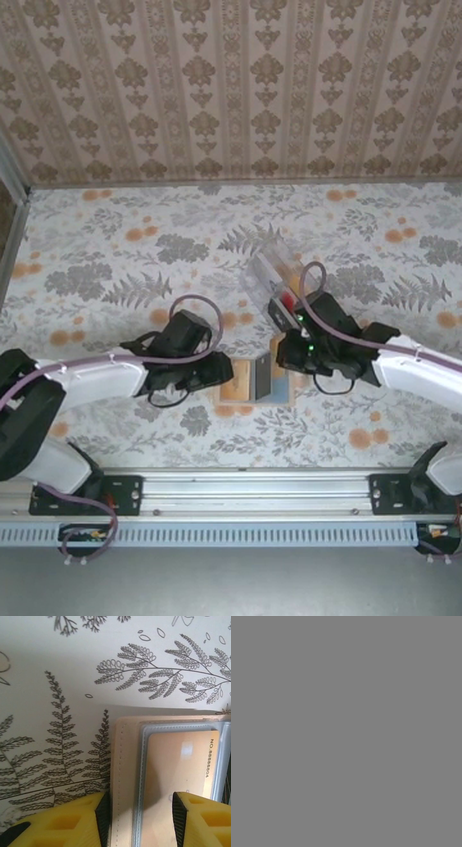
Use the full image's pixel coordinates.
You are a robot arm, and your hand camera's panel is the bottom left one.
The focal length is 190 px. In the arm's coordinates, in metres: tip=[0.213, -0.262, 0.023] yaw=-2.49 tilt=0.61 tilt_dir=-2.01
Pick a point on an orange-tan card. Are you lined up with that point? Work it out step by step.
Orange-tan card: at (179, 775)
Where the gripper would land if lowered vertically: (140, 799)
Offset right in the picture ≈ 0.025 m
Offset up in the picture ≈ 0.008 m
Picture right, in the arm's axes = (cos(yaw), sin(yaw)) = (cos(-2.49), sin(-2.49)) = (-0.795, -0.606)
Picture up, in the arm's axes = (-sin(yaw), cos(yaw)) = (0.606, -0.795)
Move = offset right × picture right + offset up × picture up = 0.025 × (-0.795, -0.606) + 0.008 × (0.606, -0.795) = (-0.015, -0.022) m
Target = tip + move = (0.213, -0.262) + (-0.015, -0.022) = (0.198, -0.284) m
Distance to move = √((-0.015)² + (-0.022)²) = 0.027 m
Lined up (within 0.02 m)? 0.027 ≥ 0.02, so no
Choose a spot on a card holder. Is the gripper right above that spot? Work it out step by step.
Card holder: at (124, 775)
Where the gripper would land if lowered vertically: (140, 799)
Offset right in the picture ≈ -0.008 m
Offset up in the picture ≈ 0.015 m
Picture right, in the arm's axes = (cos(yaw), sin(yaw)) = (cos(-2.49), sin(-2.49)) = (-0.795, -0.606)
Picture up, in the arm's axes = (-sin(yaw), cos(yaw)) = (0.606, -0.795)
Move = offset right × picture right + offset up × picture up = -0.008 × (-0.795, -0.606) + 0.015 × (0.606, -0.795) = (0.015, -0.007) m
Target = tip + move = (0.213, -0.262) + (0.015, -0.007) = (0.228, -0.269) m
Distance to move = √(0.015² + (-0.007)²) = 0.017 m
Lined up (within 0.02 m)? 0.017 < 0.02, so yes
